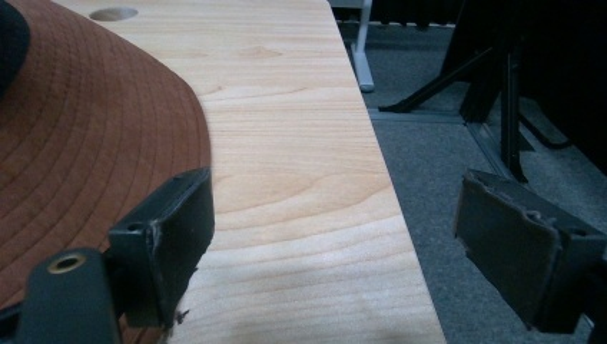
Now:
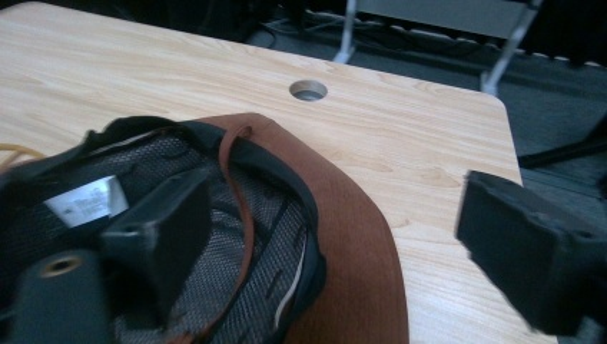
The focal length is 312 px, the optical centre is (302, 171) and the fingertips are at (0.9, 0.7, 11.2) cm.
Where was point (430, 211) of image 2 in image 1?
[247, 76]
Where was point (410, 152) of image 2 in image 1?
[228, 41]
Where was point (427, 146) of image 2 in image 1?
[247, 34]
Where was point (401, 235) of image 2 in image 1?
[211, 99]
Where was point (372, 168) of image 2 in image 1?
[185, 57]
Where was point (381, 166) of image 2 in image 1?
[195, 54]
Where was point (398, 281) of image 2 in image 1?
[201, 130]
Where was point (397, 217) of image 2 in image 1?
[208, 86]
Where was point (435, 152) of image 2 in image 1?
[256, 37]
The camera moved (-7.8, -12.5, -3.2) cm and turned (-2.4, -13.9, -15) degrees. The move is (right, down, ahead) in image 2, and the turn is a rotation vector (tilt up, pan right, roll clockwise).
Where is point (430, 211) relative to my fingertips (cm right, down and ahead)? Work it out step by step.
In image 1: (247, 76)
Lens distortion: small
Corrected for the turn = (247, 76) rotated by (2.4, 13.9, 15) degrees = (351, 61)
Parallax in y = 61 - 211 = -150 px
Pixels from centre = 61 - 171 = -110 px
Depth = (focal length * move down - pixels from centre * move ahead) / parallax = (312 * (-12.5) - (-110) * (-3.2)) / (-150) = (-3900 - 352) / (-150) = -4252 / (-150) = 28.3 cm
Right of the camera = (x - centre x) * depth / focal length = (430 - 302) * 28.3 / 312 = 11.6 cm
Down from the camera = (y - centre y) * depth / focal length = (211 - 171) * 28.3 / 312 = 3.6 cm
Offset = (right, down, depth) - fingertips = (11.6, 3.6, 28.3) - (0.9, 0.7, 11.2) = (10.7, 2.9, 17.1) cm
Between the fingers? no
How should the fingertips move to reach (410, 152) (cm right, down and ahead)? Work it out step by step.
In image 1: (228, 41)
Lens distortion: small
Corrected for the turn = (228, 41) rotated by (2.4, 13.9, 15) degrees = (341, 22)
Parallax in y = 22 - 152 = -130 px
Pixels from centre = 22 - 171 = -149 px
Depth = (focal length * move down - pixels from centre * move ahead) / parallax = (312 * (-12.5) - (-149) * (-3.2)) / (-130) = (-3900 - 476.8) / (-130) = -4376.8 / (-130) = 33.7 cm
Right of the camera = (x - centre x) * depth / focal length = (410 - 302) * 33.7 / 312 = 11.7 cm
Down from the camera = (y - centre y) * depth / focal length = (152 - 171) * 33.7 / 312 = -2.1 cm
Offset = (right, down, depth) - fingertips = (11.7, -2.1, 33.7) - (0.9, 0.7, 11.2) = (10.8, -2.8, 22.5) cm
Between the fingers? no
